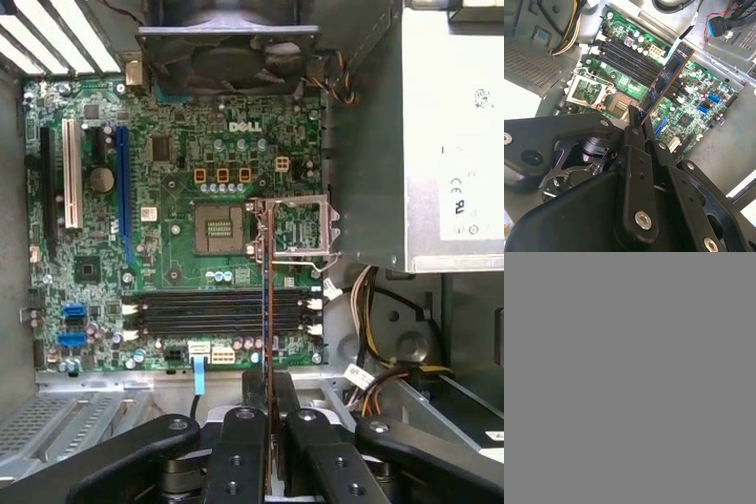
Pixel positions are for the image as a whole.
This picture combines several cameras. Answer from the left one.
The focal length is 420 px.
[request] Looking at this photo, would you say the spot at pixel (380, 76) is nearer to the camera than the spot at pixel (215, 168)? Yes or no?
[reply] yes
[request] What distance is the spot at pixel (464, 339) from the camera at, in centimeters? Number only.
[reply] 32.8
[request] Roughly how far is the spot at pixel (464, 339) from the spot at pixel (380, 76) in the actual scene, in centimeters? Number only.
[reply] 21.4
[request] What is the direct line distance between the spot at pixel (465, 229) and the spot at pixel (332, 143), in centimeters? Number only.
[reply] 16.6
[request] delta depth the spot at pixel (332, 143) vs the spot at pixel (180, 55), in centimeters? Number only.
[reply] 12.6
